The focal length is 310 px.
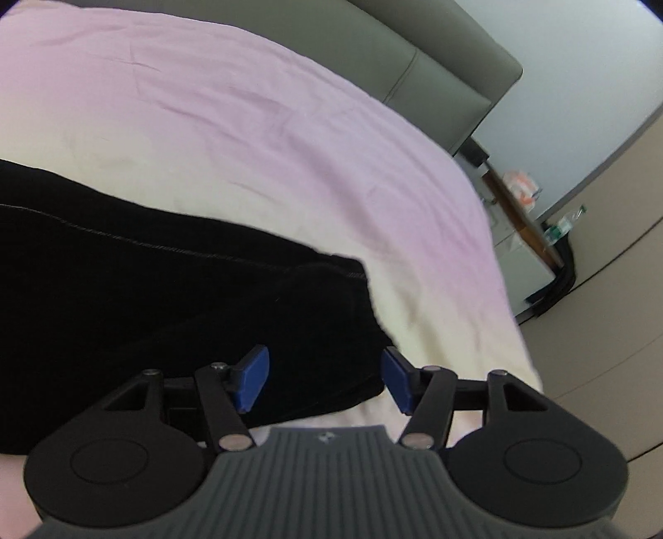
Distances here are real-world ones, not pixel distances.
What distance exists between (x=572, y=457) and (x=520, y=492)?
1.7 centimetres

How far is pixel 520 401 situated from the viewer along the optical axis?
0.240 ft

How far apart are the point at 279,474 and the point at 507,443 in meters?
0.048

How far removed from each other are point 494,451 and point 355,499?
1.22 inches

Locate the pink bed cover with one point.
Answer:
[269, 125]

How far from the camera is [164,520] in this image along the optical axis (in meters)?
0.033

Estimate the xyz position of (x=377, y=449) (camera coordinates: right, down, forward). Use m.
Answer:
(0.009, 0.033, 0.055)

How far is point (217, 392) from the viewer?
0.077m

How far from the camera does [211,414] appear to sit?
0.067m

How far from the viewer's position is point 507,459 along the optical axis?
0.157 ft

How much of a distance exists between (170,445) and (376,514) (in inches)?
1.70

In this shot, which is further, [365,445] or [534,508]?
[365,445]

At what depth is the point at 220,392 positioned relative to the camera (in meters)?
0.078

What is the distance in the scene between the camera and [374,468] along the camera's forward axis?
5.0 cm

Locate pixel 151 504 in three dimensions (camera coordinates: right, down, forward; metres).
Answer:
(-0.031, 0.038, 0.036)

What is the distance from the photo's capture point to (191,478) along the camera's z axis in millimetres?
45

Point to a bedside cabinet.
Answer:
(518, 249)
